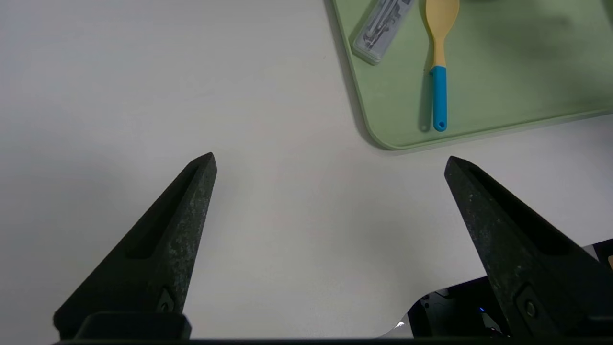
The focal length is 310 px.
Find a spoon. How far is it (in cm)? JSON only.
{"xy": [438, 62], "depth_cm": 33.6}
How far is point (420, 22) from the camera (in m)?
0.355
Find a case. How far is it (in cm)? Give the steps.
Location: (380, 29)
Endpoints: (367, 17), (396, 34)
Span in the image = sqrt((396 - 367)**2 + (34 - 17)**2) = 34 px
True span ~ 3.6 cm
Distance = focal length * true span / span in the image = 310 * 3.6 / 34 = 32.8 cm
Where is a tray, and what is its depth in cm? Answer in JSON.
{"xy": [502, 72], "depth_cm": 36.0}
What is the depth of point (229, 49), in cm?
31.3
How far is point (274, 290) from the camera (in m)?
0.277
